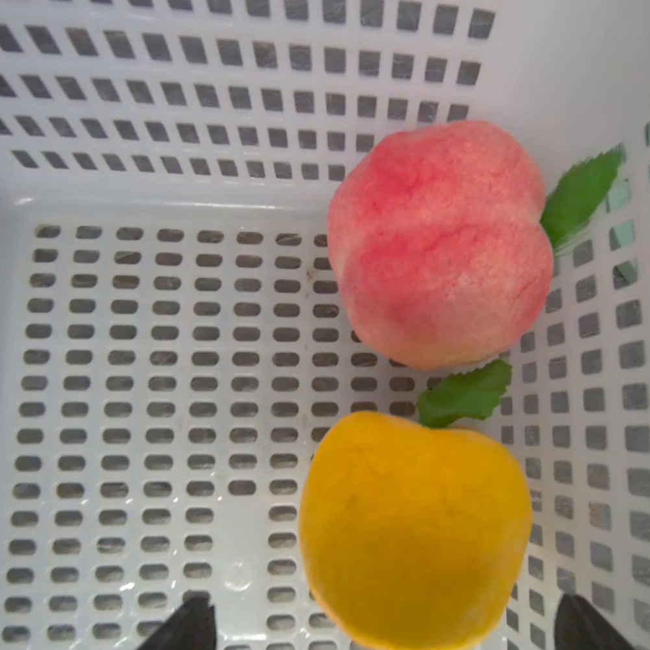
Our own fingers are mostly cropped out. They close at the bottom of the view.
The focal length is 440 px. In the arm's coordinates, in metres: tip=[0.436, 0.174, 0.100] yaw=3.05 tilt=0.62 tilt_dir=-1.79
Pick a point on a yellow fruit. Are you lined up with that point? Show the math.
Yellow fruit: pixel (414, 539)
Where the gripper would land if it went straight down: (377, 595)
Gap right in the picture ≈ 0.010 m
Gap up in the picture ≈ 0.014 m
Picture right, in the arm's axes = (cos(yaw), sin(yaw)) = (cos(3.05), sin(3.05)) = (-0.996, 0.091)
Picture up, in the arm's axes = (-sin(yaw), cos(yaw)) = (-0.091, -0.996)
Move = gap right × picture right + gap up × picture up = 0.010 × (-0.996, 0.091) + 0.014 × (-0.091, -0.996) = (-0.011, -0.013) m
New position = tip + move = (0.436, 0.174) + (-0.011, -0.013) = (0.425, 0.161) m
Length of the move = √((-0.011)² + (-0.013)²) = 0.017 m
Lined up (within 0.02 m)? 0.017 < 0.02, so yes
